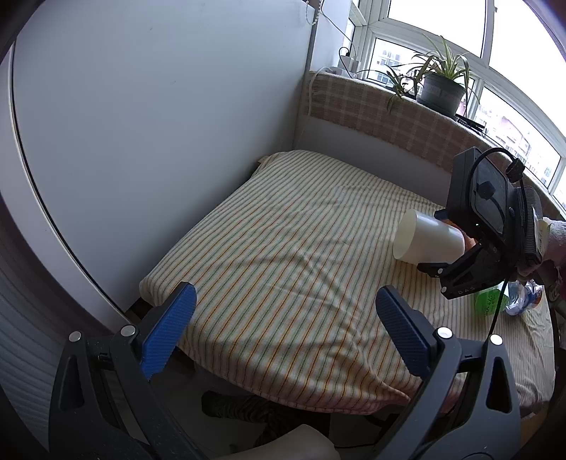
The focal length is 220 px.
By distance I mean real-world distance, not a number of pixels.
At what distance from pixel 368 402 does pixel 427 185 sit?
1.781ft

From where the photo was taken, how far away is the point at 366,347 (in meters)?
0.18

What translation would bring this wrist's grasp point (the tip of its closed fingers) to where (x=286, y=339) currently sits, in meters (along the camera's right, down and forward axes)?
(0.002, 0.073, 0.052)

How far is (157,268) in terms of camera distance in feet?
0.75

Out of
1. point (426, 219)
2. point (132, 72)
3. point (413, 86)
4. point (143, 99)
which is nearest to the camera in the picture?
point (132, 72)

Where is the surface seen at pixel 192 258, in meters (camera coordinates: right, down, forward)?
(-0.108, 0.041, 0.240)

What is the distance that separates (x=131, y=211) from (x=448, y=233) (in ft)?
1.38

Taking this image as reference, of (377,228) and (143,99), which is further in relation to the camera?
(377,228)

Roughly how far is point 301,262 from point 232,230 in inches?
3.87

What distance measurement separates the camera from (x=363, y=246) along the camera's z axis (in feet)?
0.94

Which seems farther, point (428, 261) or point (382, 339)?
point (428, 261)

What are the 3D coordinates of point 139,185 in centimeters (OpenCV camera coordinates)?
(-18.6, -5.0, 23.5)

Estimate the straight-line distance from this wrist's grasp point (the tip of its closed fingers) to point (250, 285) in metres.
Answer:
0.10

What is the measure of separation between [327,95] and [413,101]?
0.750 feet

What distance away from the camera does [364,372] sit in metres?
0.16

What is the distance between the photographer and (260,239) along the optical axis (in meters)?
0.27

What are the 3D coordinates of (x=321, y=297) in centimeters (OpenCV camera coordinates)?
(4.0, 7.8, 22.0)

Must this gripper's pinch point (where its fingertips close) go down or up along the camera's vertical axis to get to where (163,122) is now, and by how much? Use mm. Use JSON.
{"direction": "up", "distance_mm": 164}

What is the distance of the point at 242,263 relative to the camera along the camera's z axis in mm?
240

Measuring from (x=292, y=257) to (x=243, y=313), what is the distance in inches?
3.54

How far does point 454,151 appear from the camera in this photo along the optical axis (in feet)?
1.34

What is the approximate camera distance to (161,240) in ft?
1.02

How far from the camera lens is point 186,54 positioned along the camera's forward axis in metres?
0.20

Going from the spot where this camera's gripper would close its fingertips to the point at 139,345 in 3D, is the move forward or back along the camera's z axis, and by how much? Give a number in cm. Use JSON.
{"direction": "back", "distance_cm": 7.4}

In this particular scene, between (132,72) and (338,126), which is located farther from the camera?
(338,126)

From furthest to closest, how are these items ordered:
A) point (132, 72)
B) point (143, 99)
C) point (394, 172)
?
point (394, 172) → point (143, 99) → point (132, 72)

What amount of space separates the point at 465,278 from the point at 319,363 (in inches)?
6.90
